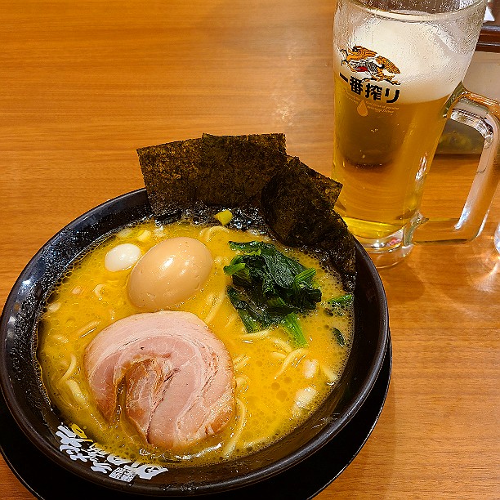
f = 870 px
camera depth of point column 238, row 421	47.3 cm
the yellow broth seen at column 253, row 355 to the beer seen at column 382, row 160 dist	15.5 cm
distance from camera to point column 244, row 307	52.8 cm
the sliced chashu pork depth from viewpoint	47.3 cm
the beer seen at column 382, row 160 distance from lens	55.8 cm
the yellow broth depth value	50.4 cm
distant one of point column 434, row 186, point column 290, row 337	point column 434, row 186
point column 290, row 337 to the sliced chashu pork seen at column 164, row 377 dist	8.2 cm
